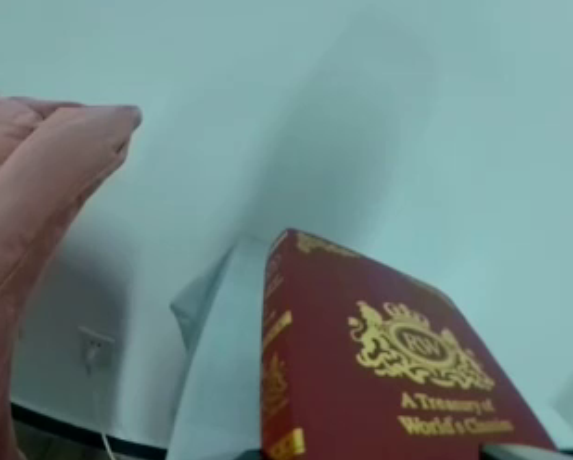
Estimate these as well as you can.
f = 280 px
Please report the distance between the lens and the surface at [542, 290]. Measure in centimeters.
The surface at [542, 290] sits 59.3 cm from the camera.
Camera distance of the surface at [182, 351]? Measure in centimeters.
The distance between the lens and the surface at [182, 351] is 55.6 cm.
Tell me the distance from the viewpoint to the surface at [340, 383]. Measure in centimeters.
In camera coordinates, the surface at [340, 383] has a depth of 9.1 cm.
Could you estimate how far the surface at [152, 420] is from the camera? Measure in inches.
The surface at [152, 420] is at a depth of 23.2 in.
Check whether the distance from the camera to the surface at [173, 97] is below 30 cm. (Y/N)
N
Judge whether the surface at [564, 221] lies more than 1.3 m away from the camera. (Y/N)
N
